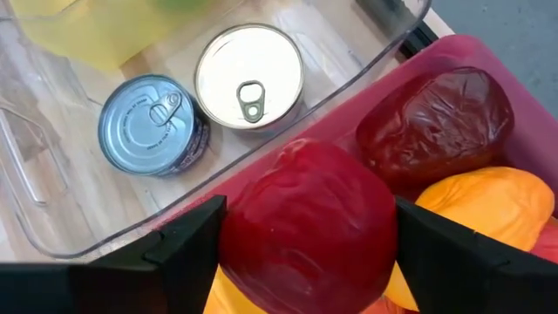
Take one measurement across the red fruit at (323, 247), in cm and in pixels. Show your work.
Real size ≈ 5.0 cm
Edges: (255, 183), (377, 297)
Size in the image = √((377 − 255)² + (297 − 183)²) = 167 px
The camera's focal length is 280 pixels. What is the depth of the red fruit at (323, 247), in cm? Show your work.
Distance from the camera = focal length × real size ÷ size in the image = 280 × 5.0 ÷ 167 = 8.4 cm
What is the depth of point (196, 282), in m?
0.078
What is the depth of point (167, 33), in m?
0.285
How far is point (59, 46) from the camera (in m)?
0.240
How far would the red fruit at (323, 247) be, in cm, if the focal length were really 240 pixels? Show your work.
Distance from the camera = focal length × real size ÷ size in the image = 240 × 5.0 ÷ 167 = 7.2 cm
